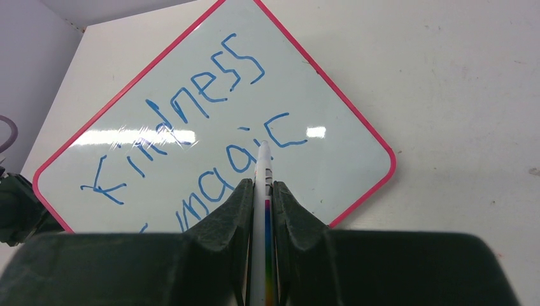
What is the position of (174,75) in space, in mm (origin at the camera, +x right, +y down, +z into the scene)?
(-108, -88, 316)

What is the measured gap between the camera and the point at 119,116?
0.320 m

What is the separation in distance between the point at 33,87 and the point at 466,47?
3.045 feet

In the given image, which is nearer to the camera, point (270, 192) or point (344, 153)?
point (270, 192)

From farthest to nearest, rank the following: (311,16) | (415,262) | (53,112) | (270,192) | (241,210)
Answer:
(53,112)
(311,16)
(270,192)
(241,210)
(415,262)

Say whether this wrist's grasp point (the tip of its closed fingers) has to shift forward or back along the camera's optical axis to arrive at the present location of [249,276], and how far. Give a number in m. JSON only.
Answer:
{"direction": "back", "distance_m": 0.052}

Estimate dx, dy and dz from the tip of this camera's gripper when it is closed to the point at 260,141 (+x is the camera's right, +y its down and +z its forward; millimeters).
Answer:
(-5, -30, 165)

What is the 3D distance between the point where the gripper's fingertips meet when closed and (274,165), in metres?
0.166

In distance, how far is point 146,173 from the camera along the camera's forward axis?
1.052ft

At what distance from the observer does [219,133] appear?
31.6cm

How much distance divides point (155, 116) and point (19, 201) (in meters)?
0.279

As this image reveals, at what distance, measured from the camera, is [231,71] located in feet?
1.029

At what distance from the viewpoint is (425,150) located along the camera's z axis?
1.102ft

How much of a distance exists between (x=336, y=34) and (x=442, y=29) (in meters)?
0.150

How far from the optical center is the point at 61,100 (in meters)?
0.681

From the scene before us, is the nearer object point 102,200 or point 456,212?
point 456,212

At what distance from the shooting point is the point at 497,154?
1.005ft

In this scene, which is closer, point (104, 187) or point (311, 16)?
point (104, 187)

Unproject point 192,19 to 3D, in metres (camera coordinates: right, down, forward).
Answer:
(-0.167, -0.294, 0.608)

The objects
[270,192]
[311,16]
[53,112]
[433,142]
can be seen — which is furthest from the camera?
[53,112]

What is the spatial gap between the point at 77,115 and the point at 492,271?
768 mm

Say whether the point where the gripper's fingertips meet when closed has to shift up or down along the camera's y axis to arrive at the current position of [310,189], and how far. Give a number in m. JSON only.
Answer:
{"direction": "down", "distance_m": 0.023}

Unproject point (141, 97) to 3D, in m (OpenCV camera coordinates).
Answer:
(-0.146, -0.063, 0.318)

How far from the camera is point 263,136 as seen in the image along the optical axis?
1.031 ft

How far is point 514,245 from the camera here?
0.894 feet

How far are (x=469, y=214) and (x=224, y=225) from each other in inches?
12.47

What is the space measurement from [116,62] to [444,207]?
0.714 meters
